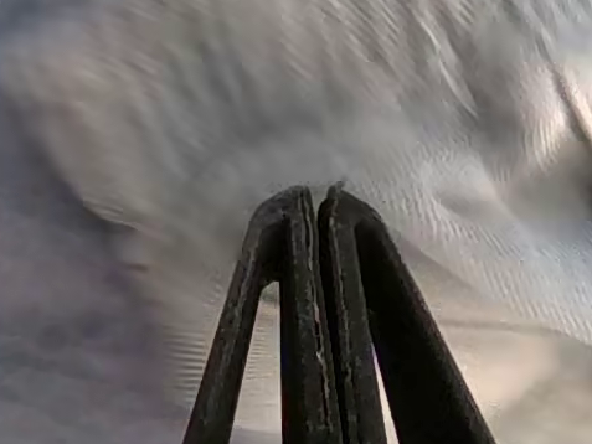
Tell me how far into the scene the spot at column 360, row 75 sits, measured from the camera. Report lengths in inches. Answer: 5.8
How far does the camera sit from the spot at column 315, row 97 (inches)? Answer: 5.7
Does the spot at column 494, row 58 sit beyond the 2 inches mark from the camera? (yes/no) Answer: Yes.
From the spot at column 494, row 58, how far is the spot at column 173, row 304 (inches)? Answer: 3.0
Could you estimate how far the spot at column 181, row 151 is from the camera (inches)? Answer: 5.4
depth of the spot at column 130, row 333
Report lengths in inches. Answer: 6.0
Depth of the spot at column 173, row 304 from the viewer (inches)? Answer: 6.0
